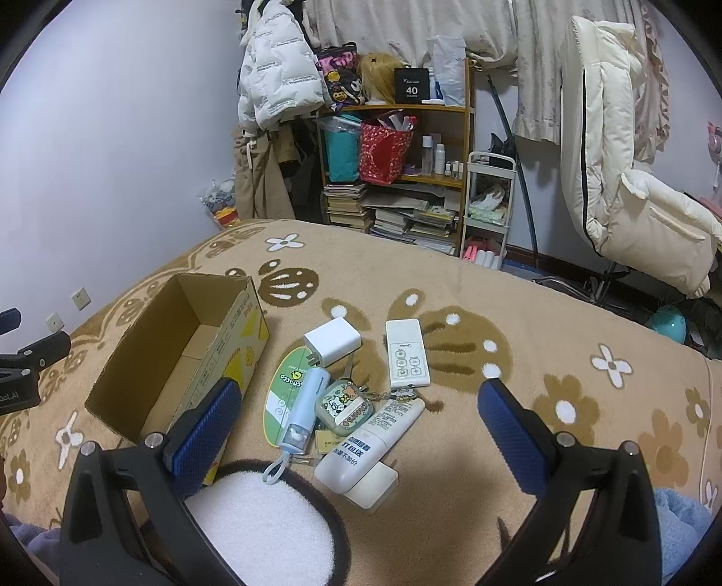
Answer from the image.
If a zoomed-in crop is centered on the flat green oval card @ 286,397 and I want it on the white remote control instead, which way do I slide the crop, right or left?
(1) left
(2) right
Answer:
2
Ranking the objects by how close they appear to the image's bottom edge, closest first, does the cream block @ 374,488 rank above the flat green oval card @ 286,397?
(1) yes
(2) no
Answer:
1
